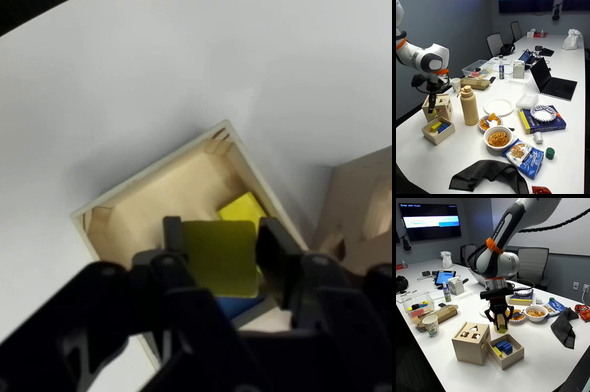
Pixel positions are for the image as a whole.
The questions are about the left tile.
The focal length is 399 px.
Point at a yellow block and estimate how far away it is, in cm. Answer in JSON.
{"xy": [222, 260], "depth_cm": 16.2}
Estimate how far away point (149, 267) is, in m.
0.125
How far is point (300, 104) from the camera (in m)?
0.340
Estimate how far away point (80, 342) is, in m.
0.099
